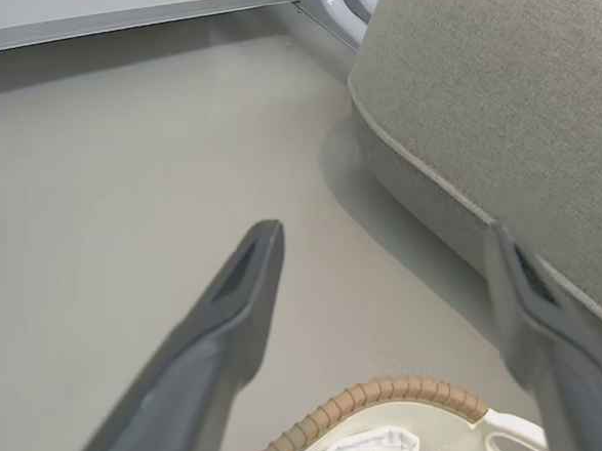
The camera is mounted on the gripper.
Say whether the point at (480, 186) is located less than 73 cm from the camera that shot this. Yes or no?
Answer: yes
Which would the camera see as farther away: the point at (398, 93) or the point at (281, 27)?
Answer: the point at (281, 27)
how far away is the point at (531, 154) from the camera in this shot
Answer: 32.9 cm
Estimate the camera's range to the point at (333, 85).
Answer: 64.1 cm
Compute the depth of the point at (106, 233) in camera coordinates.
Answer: 41.9 cm
